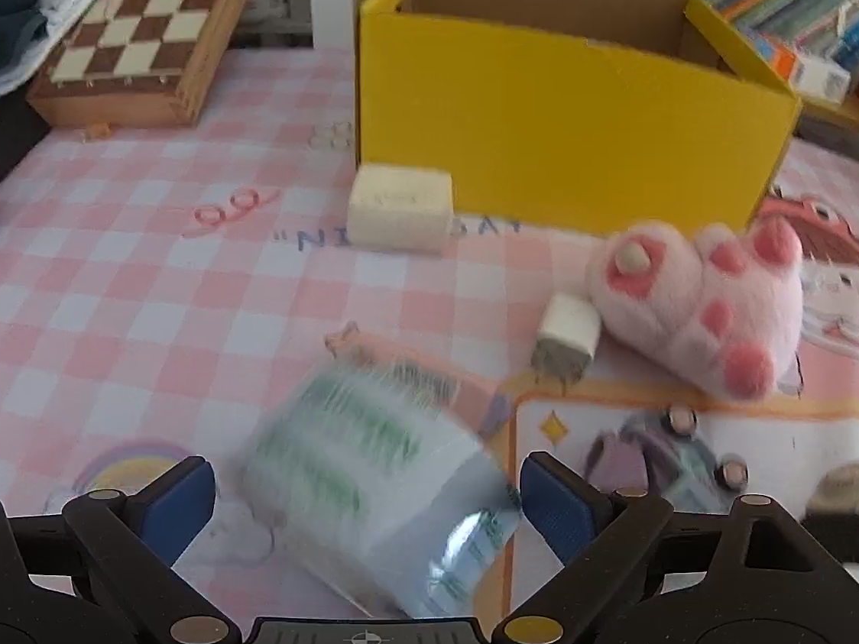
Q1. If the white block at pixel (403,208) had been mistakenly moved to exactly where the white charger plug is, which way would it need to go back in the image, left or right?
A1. Left

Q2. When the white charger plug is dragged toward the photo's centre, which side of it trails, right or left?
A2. Right

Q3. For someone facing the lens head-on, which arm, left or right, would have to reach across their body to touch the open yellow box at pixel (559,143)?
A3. Right

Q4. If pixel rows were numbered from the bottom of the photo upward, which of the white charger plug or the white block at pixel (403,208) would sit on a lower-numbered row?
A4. The white charger plug

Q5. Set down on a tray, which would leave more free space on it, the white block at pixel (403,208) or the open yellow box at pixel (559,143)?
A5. The white block

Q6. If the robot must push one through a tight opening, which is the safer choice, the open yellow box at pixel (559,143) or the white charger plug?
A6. The white charger plug

